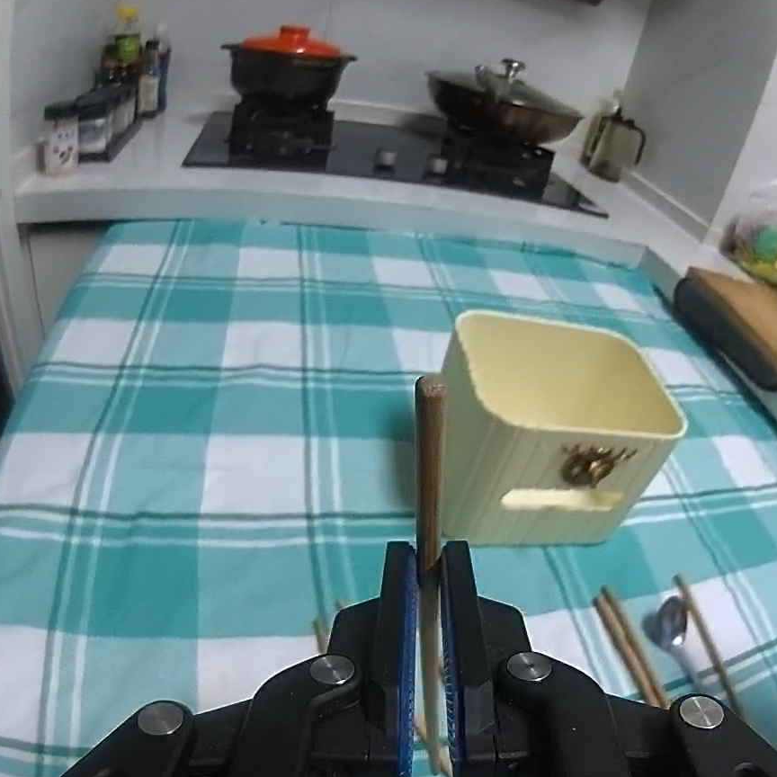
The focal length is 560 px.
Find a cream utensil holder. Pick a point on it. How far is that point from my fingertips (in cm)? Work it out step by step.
Where the fingertips would meet: at (420, 562), depth: about 13.1 cm
Cream utensil holder: at (518, 449), depth: about 33.8 cm
Forward = object depth - fingertip depth = 33.8 - 13.1 = 20.7 cm
Right of the fingertips: about 6.0 cm
Down from the fingertips: about -1.5 cm
Total distance = sqrt(forward^2 + right^2 + down^2) = sqrt(20.7^2 + 6.0^2 + (-1.5)^2) = 21.6 cm
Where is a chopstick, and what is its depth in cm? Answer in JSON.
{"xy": [618, 628], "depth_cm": 36.9}
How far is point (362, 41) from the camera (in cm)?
105.1
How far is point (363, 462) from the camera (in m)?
0.444
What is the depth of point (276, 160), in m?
0.808
